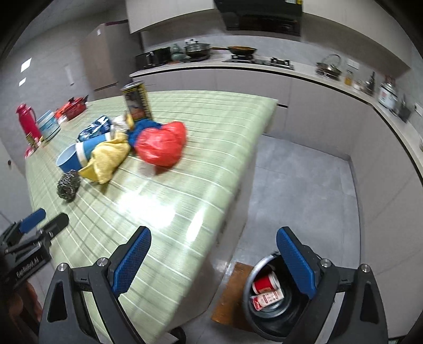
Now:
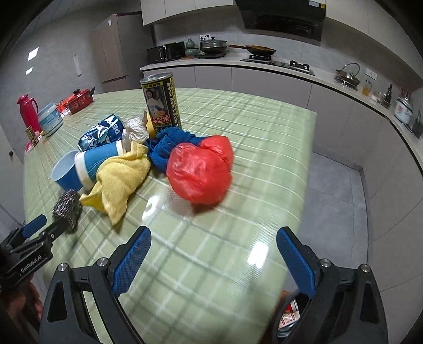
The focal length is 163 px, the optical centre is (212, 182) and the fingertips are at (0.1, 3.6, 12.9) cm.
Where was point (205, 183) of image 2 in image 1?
[160, 150]
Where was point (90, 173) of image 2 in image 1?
[87, 155]
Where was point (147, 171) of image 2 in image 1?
[127, 152]
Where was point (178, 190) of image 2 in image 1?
[142, 156]
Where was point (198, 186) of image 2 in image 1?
[155, 152]
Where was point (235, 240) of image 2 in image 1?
[180, 188]
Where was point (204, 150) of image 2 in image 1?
[162, 130]
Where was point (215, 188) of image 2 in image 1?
[168, 154]
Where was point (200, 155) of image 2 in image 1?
[158, 133]
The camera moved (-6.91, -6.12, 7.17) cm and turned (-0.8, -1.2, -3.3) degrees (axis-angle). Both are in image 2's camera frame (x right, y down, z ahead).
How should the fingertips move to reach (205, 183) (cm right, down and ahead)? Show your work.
In image 1: (160, 150)
Lens distortion: too large to triangulate
Estimated depth ≈ 17.9 cm
Right of the camera = (x - centre x) × depth / focal length = (205 - 212) × 17.9 / 163 = -0.8 cm
Down from the camera = (y - centre y) × depth / focal length = (183 - 182) × 17.9 / 163 = 0.1 cm
Offset = (right, down, depth) - fingertips = (-0.8, 0.1, 17.9) - (0.1, 3.6, 12.9) = (-0.9, -3.5, 5.0) cm
Between the fingers? no
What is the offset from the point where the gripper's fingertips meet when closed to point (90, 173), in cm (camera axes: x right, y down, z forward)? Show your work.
In image 1: (87, 155)
Lens distortion: too large to triangulate
Estimated depth ≈ 19.7 cm
Right of the camera ≈ -18.7 cm
Down from the camera ≈ -1.4 cm
Offset = (right, down, depth) - fingertips = (-18.7, -1.4, 19.7) - (0.1, 3.6, 12.9) = (-18.8, -5.0, 6.8) cm
Between the fingers? no
